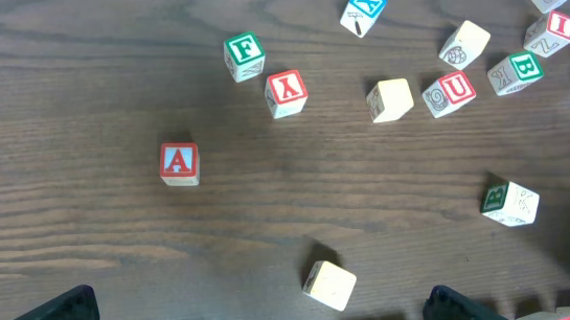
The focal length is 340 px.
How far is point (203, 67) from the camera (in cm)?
34.3
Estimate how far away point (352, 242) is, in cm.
31.3
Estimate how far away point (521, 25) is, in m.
0.391
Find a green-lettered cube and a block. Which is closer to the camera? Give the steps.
Green-lettered cube: at (510, 201), depth ≈ 30.3 cm
Block: at (332, 280), depth ≈ 27.3 cm
Depths: 27.3 < 30.3
Answer: block
